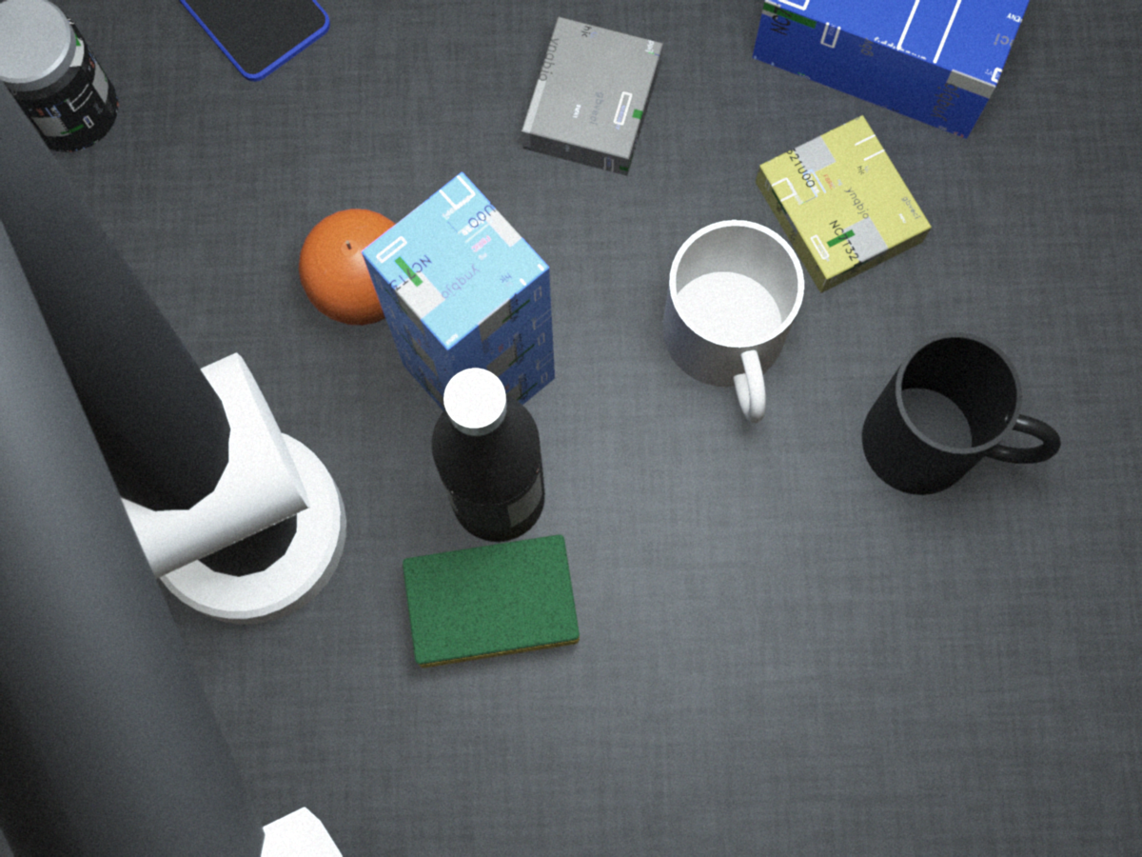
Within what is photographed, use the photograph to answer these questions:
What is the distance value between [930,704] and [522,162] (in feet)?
1.447

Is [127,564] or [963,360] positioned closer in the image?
[127,564]

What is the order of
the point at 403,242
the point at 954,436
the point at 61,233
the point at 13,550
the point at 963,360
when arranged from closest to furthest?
the point at 13,550, the point at 61,233, the point at 403,242, the point at 963,360, the point at 954,436

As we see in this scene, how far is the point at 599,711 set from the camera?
0.968 metres

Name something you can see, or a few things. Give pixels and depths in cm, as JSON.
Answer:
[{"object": "bottle", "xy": [488, 458], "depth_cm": 83.0}, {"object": "jar", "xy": [54, 75], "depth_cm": 97.3}]

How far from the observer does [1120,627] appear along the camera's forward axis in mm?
979

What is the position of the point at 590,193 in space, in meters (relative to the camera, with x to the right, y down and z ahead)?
(0.013, -0.157, 1.054)

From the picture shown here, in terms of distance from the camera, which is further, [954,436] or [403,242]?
[954,436]

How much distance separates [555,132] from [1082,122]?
0.359 metres

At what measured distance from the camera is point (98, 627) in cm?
45.0

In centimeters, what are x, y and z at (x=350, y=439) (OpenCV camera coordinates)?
(-14.2, 0.7, 101.2)

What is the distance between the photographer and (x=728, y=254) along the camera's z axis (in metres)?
1.004

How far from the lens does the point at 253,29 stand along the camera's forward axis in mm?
1077

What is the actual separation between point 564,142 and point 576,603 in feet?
0.988

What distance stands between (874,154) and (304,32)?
39.5 cm

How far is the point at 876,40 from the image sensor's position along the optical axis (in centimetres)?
99.6

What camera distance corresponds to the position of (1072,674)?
972 millimetres

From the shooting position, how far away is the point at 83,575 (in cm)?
44.8
